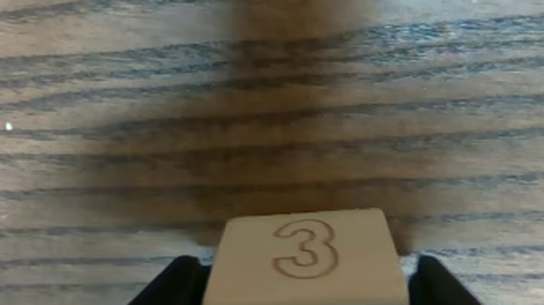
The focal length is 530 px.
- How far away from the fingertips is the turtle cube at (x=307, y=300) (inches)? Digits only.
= 0.8
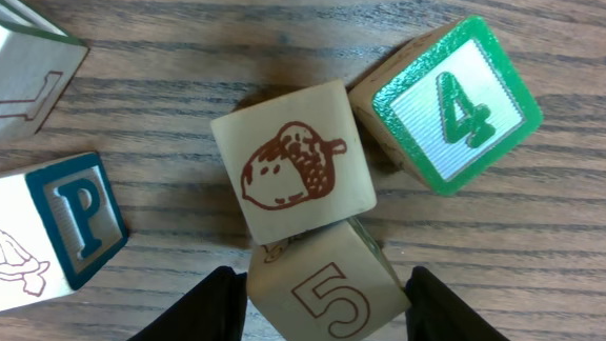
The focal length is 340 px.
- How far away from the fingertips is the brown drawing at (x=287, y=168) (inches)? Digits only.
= 1.6
